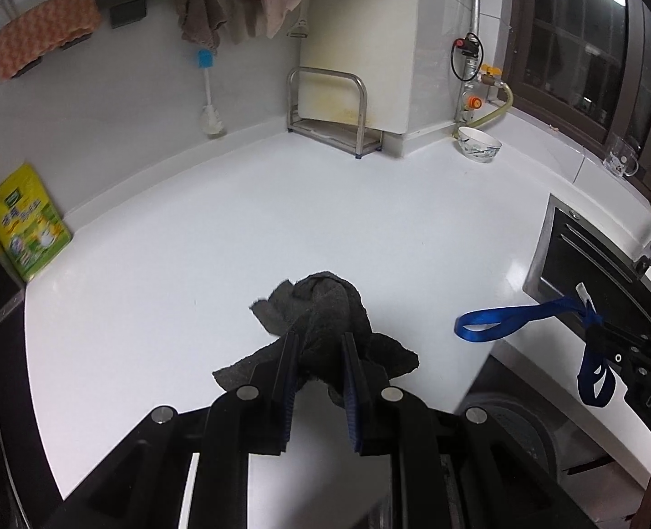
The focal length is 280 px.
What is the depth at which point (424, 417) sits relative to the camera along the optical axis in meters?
0.06

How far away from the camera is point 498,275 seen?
326 millimetres

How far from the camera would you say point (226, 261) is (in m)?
0.32

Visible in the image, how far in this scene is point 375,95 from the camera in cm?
42.9

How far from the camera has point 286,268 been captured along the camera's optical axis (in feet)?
1.05

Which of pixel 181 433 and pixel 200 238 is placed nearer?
pixel 181 433

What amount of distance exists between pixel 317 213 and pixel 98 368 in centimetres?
34.9

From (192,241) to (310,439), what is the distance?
28.7 cm

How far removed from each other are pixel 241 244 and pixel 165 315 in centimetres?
13.3

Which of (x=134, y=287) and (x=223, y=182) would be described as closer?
(x=134, y=287)

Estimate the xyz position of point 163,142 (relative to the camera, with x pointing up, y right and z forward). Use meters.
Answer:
(0.234, -0.305, 0.427)

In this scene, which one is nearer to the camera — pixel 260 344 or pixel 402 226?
pixel 260 344

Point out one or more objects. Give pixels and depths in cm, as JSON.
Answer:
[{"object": "dark grey rag", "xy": [324, 316], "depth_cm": 13.5}, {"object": "white counter", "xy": [183, 238], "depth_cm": 35.1}]

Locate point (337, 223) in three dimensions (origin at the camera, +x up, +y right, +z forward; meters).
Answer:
(0.056, 0.016, 0.380)

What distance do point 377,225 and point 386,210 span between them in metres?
0.04

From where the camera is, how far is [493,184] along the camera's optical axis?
50.8cm

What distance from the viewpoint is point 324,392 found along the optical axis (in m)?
0.22

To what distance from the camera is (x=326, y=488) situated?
16.5cm
